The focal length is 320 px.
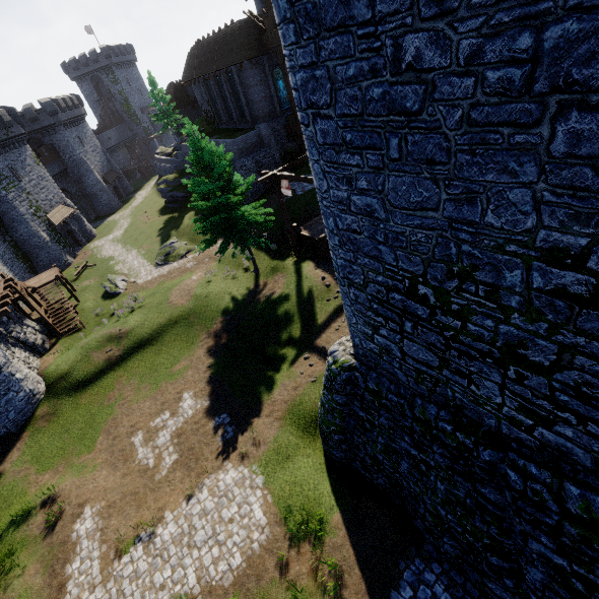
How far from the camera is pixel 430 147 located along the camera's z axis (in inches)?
165

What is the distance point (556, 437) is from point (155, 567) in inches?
517

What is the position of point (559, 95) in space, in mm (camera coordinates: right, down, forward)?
(2370, -1860, 2976)

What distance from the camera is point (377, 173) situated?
16.7 feet

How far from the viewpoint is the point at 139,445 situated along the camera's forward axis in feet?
53.2

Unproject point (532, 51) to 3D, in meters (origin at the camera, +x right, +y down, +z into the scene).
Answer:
(2.10, -2.25, 2.94)

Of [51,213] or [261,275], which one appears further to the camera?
[51,213]

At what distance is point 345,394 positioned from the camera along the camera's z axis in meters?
10.2

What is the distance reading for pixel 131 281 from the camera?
31.8 metres

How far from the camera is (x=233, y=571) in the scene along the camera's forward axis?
10.9m

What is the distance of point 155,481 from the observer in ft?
47.4

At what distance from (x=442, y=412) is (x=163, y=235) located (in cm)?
3827

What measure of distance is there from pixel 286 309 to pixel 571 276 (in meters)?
17.3

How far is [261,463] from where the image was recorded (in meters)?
13.5

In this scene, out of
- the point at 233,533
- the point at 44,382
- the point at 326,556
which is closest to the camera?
the point at 326,556

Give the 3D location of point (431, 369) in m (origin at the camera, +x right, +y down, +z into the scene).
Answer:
(2.80, 1.46, 7.01)

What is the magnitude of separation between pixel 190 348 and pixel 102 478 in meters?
8.35

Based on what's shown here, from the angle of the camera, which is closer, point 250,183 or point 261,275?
point 250,183

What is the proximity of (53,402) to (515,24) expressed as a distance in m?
25.7

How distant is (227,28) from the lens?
107ft

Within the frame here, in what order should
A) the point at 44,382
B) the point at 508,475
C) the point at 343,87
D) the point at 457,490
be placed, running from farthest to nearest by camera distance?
the point at 44,382 → the point at 457,490 → the point at 508,475 → the point at 343,87

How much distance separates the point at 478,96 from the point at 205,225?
20089 millimetres

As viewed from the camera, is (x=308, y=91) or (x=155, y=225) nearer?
(x=308, y=91)
